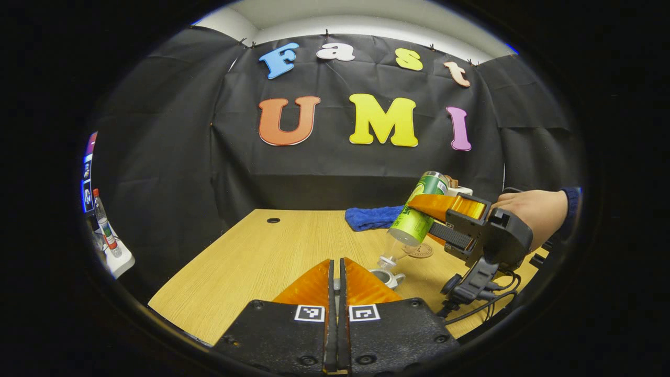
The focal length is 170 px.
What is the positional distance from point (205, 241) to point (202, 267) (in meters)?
0.489

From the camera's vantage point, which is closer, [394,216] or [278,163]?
[394,216]

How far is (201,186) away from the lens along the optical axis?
60.5 cm

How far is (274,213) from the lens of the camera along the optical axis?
2.242 feet

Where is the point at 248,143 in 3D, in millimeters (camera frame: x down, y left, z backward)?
(-259, 403, -682)

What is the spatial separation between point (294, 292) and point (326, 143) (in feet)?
2.268

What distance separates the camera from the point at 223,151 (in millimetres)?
674

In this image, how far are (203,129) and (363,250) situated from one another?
896mm

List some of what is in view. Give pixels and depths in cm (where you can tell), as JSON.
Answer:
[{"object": "round coaster", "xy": [419, 251]}, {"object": "pale wood-grain table", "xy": [251, 262], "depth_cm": 32.1}, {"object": "open teapot", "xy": [387, 277]}, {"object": "water bottle", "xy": [416, 215]}, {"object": "blue cloth", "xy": [369, 217], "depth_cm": 55.7}, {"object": "red label", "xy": [113, 246]}]

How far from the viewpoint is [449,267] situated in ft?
0.934

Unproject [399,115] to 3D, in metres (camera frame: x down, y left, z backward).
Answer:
(-0.412, -0.311, -0.683)

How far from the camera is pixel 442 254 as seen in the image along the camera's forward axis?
0.350 metres

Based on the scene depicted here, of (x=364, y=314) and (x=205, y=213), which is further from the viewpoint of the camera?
(x=205, y=213)

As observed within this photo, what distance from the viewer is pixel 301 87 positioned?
67.5 cm

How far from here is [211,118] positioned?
1.979ft

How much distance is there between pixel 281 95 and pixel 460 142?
37.82 inches

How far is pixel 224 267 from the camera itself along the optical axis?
0.907ft
